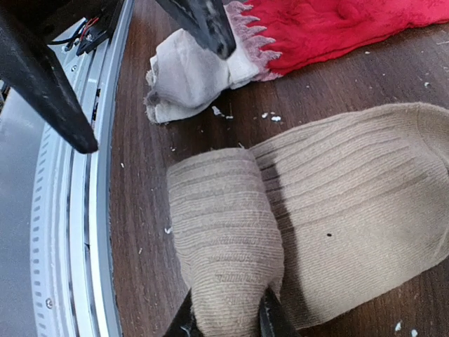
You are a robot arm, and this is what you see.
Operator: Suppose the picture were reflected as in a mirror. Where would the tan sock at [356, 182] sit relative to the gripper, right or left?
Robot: left
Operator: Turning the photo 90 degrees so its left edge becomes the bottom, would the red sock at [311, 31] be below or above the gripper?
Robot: above
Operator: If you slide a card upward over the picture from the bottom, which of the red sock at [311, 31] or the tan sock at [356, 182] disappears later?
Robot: the red sock
